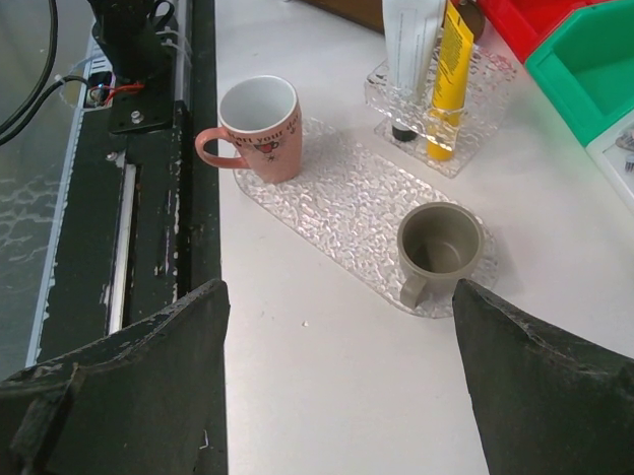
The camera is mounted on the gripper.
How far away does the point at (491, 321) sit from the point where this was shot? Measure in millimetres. About 108mm from the camera.
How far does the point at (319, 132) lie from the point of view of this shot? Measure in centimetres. That's 47.2cm.
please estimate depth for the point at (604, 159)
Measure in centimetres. 37.8cm or so.
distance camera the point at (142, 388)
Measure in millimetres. I'd estimate 85mm.
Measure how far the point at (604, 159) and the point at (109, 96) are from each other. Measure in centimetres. It's about 53.4cm.
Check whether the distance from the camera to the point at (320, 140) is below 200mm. No
